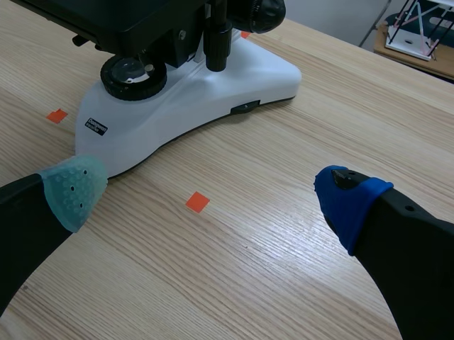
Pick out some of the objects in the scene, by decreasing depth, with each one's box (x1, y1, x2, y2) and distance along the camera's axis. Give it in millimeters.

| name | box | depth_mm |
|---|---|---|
| white metal frame | [385, 0, 454, 61] | 1011 |
| orange tape square | [46, 108, 67, 124] | 344 |
| orange tape square | [186, 192, 210, 213] | 303 |
| white microscope | [13, 0, 301, 177] | 284 |

